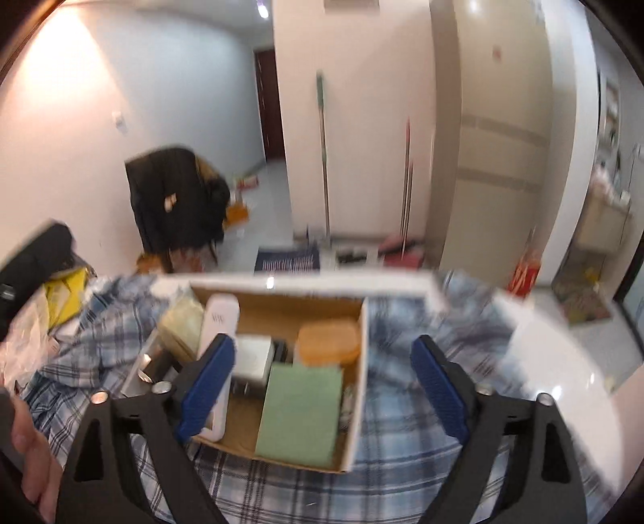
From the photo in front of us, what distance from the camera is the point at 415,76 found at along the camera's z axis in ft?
3.354

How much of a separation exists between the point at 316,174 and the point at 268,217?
0.873 metres

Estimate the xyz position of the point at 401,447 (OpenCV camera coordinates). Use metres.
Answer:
(0.075, 0.164, 0.176)

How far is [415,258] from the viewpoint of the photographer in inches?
58.63

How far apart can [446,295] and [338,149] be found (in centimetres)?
131.4

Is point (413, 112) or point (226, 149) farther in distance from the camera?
point (226, 149)

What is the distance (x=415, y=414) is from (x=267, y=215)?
2.279 metres

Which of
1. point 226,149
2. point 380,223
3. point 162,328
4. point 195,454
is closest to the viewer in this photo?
point 195,454

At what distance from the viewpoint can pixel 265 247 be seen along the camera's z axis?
5.971ft

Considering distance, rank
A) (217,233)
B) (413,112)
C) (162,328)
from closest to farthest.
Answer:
1. (162,328)
2. (413,112)
3. (217,233)

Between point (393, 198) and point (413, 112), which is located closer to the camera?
point (413, 112)

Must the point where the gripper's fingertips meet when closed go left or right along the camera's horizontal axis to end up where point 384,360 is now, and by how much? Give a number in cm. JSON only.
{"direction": "right", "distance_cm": 6.9}

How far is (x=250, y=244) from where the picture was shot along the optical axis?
74.14 inches

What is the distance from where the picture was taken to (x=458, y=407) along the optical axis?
0.200 ft

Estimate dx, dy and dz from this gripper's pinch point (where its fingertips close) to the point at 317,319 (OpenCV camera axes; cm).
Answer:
(-0.5, 2.5, 17.0)

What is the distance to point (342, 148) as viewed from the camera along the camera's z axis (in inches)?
54.34

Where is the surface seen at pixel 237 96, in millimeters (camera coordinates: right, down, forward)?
(-1200, -2493, 2786)

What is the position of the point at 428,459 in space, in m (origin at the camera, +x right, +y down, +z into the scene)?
(0.099, 0.174, 0.161)

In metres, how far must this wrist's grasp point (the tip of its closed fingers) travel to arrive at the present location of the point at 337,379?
0.113

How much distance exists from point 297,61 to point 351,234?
122.7cm

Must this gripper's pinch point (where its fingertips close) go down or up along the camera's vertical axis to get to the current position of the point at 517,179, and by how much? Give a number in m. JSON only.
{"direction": "up", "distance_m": 0.462}

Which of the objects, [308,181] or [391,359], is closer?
[391,359]

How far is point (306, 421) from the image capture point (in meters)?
0.189

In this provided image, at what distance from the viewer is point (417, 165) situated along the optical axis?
134.3cm

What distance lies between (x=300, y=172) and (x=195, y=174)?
0.671 metres

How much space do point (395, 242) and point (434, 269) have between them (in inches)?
11.80

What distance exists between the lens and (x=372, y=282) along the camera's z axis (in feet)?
1.201
